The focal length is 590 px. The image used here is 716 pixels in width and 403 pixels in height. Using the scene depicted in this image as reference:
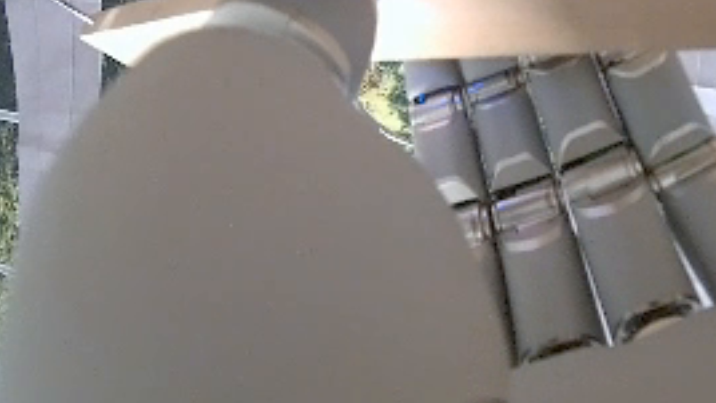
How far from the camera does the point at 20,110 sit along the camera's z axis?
0.87 meters

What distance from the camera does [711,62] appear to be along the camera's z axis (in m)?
0.44

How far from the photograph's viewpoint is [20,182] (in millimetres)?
891

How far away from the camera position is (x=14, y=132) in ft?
2.89
